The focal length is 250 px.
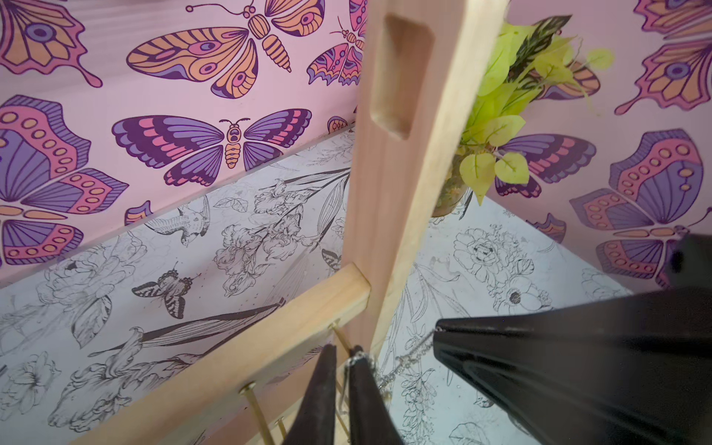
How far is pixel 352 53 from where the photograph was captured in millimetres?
594

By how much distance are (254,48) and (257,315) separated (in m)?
0.430

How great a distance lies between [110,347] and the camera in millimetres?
328

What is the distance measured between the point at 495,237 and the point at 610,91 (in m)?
0.254

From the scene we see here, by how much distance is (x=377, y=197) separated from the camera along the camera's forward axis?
3.23 inches

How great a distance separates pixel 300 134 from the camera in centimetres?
62.6

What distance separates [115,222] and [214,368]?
20.55 inches

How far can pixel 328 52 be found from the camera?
55.3 cm

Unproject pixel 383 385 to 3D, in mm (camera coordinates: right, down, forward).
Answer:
(51, 201, 320)

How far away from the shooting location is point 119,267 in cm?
39.8

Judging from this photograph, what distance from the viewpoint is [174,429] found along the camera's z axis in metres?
0.081

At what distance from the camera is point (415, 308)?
0.384m

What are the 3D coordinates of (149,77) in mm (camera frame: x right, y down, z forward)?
(-295, -200, 378)

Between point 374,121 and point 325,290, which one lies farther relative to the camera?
point 325,290

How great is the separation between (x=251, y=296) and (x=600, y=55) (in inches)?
23.52

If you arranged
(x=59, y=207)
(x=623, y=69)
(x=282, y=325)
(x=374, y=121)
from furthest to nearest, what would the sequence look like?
(x=59, y=207)
(x=623, y=69)
(x=282, y=325)
(x=374, y=121)

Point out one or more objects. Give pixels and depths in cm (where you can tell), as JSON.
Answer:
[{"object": "necklace", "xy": [403, 360]}, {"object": "crossbar", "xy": [230, 366], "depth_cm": 9.0}]

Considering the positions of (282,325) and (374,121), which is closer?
(374,121)
